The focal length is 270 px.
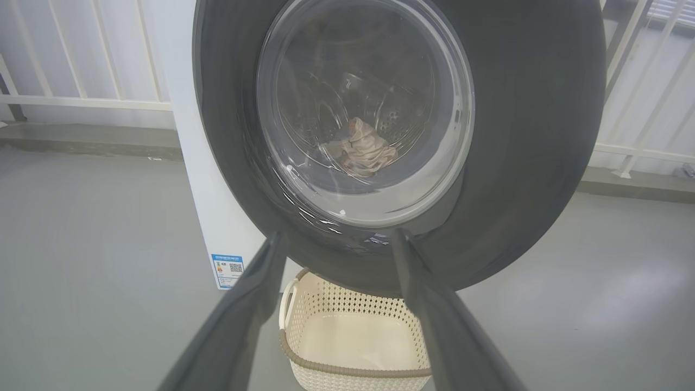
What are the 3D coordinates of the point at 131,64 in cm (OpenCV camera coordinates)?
(-102.7, -69.5, 118.8)

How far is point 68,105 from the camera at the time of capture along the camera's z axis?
1297 millimetres

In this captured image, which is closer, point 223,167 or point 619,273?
point 223,167

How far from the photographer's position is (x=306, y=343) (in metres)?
0.57

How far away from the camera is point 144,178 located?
113.7cm

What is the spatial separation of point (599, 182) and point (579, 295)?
100.5cm

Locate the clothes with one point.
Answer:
[360,149]

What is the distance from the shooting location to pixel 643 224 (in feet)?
3.81

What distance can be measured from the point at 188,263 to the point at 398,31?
0.76m

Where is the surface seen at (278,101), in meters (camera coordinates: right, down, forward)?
(-0.112, -0.173, 0.414)

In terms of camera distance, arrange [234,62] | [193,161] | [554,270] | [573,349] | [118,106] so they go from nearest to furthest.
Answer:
[234,62]
[193,161]
[573,349]
[554,270]
[118,106]

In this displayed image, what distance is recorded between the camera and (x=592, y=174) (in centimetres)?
144.3

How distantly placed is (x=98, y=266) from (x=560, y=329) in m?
1.23

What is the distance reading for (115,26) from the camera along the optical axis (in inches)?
43.11

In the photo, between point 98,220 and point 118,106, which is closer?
point 98,220

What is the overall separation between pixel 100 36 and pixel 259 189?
1.39 metres

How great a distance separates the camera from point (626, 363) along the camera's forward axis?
0.58 meters

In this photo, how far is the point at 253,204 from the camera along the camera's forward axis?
450 millimetres
